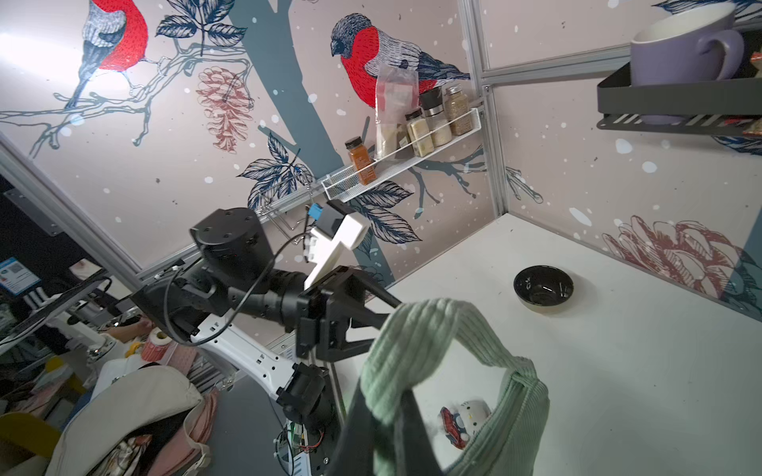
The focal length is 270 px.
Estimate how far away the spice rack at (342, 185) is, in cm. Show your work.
Actual size: about 45.1 cm
Edges: (326, 193), (479, 117)
Size in the image = sqrt((479 - 326)^2 + (193 - 117)^2) = 171 px
Depth = focal length * actual size / size in the image = 270 * 45.1 / 171 = 71.2 cm
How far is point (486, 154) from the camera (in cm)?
89.2
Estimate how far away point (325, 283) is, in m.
0.292
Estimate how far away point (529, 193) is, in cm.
85.2
